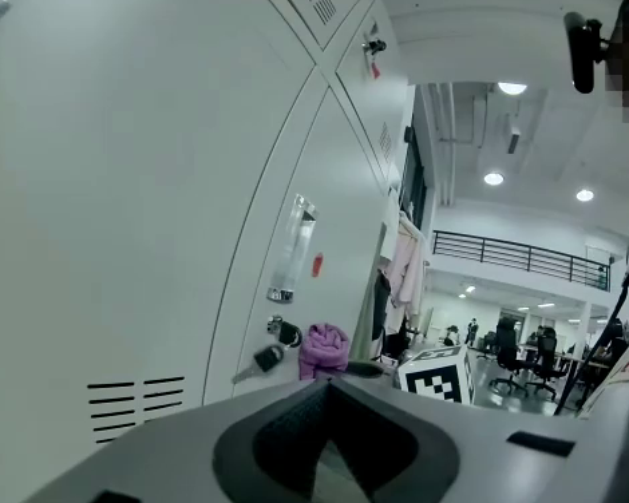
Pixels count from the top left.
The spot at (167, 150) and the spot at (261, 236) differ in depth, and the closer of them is the spot at (167, 150).
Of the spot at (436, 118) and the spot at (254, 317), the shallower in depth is the spot at (254, 317).
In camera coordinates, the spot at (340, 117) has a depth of 0.248 metres.
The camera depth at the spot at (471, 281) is 5.623 metres.
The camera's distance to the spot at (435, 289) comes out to 6.481 metres.
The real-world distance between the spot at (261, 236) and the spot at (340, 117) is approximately 0.198 metres.
